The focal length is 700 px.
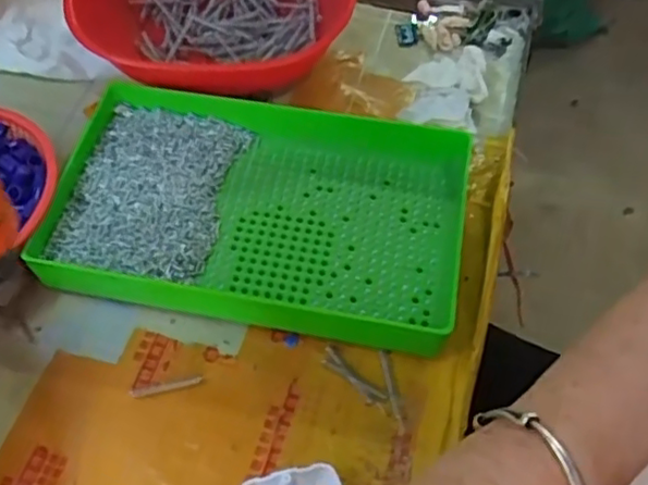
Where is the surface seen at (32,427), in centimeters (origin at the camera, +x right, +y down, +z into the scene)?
(-15.6, 10.0, 36.9)

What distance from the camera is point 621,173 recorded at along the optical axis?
1.388 m

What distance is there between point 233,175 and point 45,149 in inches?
4.65

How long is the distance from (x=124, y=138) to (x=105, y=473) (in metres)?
0.214

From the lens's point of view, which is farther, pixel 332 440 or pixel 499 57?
pixel 499 57

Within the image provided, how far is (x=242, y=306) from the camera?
1.235 ft

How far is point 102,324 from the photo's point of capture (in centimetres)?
40.5

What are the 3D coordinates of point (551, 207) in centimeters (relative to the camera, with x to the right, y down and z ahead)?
(44.0, -6.9, 137.4)

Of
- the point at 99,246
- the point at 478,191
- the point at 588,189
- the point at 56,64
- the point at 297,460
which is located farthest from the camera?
the point at 588,189

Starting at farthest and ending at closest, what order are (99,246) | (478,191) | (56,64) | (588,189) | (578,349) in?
(588,189) → (56,64) → (478,191) → (99,246) → (578,349)

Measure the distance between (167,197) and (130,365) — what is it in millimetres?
106

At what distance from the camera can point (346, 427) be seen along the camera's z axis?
37.3cm

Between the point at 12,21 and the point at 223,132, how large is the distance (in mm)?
207

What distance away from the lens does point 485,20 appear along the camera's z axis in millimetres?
551

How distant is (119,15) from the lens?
506 millimetres

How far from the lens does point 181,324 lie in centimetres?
40.5

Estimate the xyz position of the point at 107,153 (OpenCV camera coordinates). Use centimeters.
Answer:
(-14.1, -5.8, 44.8)

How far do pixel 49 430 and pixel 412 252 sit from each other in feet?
0.748

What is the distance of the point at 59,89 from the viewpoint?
51.1 centimetres

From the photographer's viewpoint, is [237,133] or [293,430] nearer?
[293,430]

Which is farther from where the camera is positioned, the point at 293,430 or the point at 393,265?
the point at 393,265

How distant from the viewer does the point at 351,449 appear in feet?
1.204

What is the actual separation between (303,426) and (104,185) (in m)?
0.194
